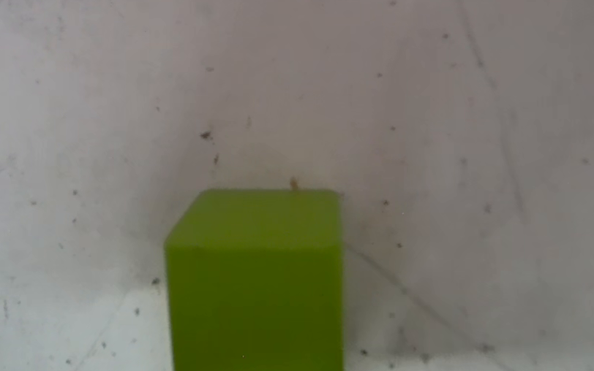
[request] Tell me the distance from the camera to pixel column 497, row 36. Report lengths in m. No need to be exact. Just the number.
[reply] 0.10
[request] depth from camera for pixel column 390, row 182
Report lengths in m. No need to be exact. Just the number.
[reply] 0.10
[request] need distance pixel column 54, row 239 to pixel column 297, row 345
Report lengths in m. No need to be exact. Just the number.
[reply] 0.07
[request] Depth of pixel column 297, row 345 from the viewer? Report lengths in m. No need to be exact. Just the number.
[reply] 0.08
